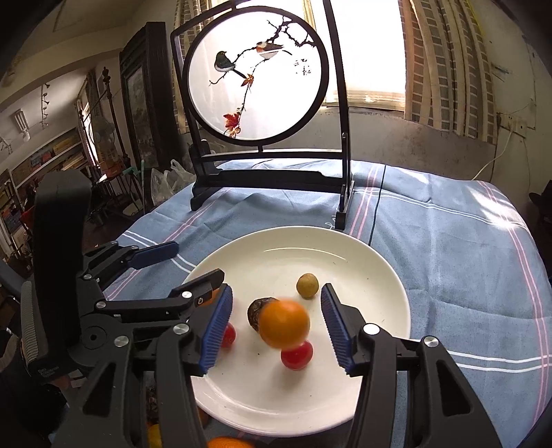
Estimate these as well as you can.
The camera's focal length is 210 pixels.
Prompt: So is point 425,238 further from the camera than 7 inches, would you say?
Response: Yes.

Prompt: Depth reading at point 324,386? In inches, please.
Response: 5.9

Prompt: Camera distance of point 353,193? In inches, please.
Response: 16.9

Prompt: Compare point 125,207 with the tomato @ 296,354: which one is closer to the camera?
Response: tomato @ 296,354

Prompt: Which of these is closer to the viewer: point 181,229 or the plate @ 345,396?
Response: plate @ 345,396

Prompt: I'm trying to figure out if point 379,381 or point 380,299 is closer to the camera. Which?
Response: point 379,381

